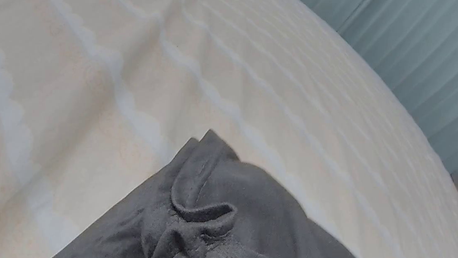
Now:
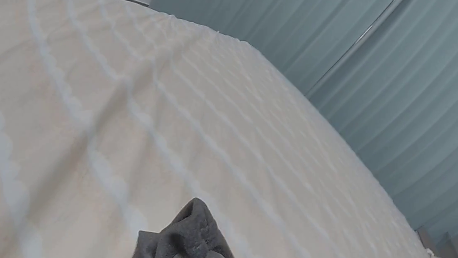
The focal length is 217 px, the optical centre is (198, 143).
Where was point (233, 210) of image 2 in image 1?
[287, 98]
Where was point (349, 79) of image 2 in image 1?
[380, 14]
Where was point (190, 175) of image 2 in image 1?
[247, 67]
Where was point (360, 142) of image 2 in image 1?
[394, 80]
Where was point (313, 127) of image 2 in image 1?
[347, 57]
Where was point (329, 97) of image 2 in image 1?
[360, 34]
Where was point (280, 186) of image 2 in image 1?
[324, 91]
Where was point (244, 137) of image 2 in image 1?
[285, 50]
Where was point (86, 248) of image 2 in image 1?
[172, 106]
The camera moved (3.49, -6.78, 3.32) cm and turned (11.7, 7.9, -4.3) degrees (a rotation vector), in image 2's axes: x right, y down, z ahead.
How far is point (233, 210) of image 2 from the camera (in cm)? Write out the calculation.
Same point in image 1: (287, 98)
Lens distortion: too large to triangulate
Estimated depth ≈ 22.9 cm
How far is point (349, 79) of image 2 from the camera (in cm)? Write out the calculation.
Same point in image 1: (380, 14)
Lens distortion: too large to triangulate
Estimated depth ≈ 120.6 cm
